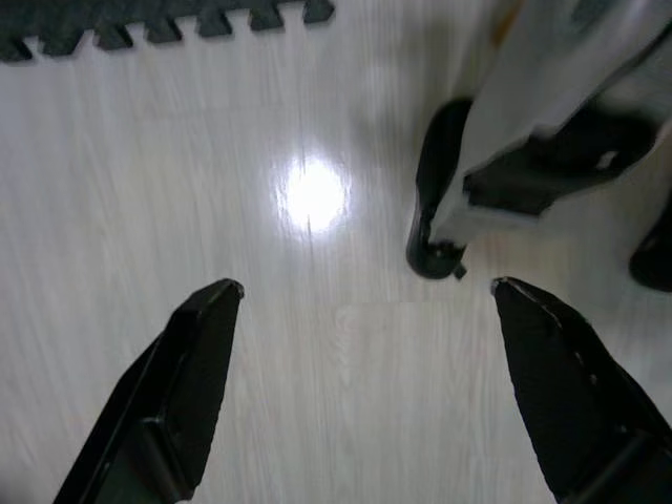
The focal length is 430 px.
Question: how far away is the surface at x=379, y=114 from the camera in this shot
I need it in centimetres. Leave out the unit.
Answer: 49.9

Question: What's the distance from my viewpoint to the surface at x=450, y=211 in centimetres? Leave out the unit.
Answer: 33.4

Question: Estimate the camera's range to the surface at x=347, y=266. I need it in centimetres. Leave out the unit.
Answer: 55.1

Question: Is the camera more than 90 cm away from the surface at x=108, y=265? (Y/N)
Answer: N

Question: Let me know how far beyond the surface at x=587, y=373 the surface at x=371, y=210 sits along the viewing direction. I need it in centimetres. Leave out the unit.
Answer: 45.7

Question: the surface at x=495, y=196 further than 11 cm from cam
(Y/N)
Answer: Y

